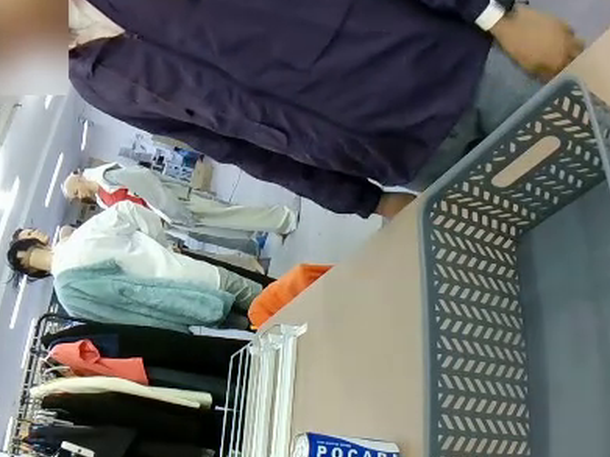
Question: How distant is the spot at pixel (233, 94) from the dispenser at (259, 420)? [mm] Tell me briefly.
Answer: The dispenser at (259, 420) and the spot at pixel (233, 94) are 742 millimetres apart.

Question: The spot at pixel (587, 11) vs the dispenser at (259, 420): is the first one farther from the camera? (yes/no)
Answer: Yes.

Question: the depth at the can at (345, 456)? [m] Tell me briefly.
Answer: Seen from the camera, the can at (345, 456) lies at a depth of 0.666 metres.

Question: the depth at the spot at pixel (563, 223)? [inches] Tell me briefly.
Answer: Seen from the camera, the spot at pixel (563, 223) lies at a depth of 20.6 inches.

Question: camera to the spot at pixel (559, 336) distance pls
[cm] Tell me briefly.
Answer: From the viewpoint of this photo, the spot at pixel (559, 336) is 48.9 centimetres away.

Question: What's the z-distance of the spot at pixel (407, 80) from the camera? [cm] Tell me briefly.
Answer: The spot at pixel (407, 80) appears at a camera distance of 69.9 centimetres.

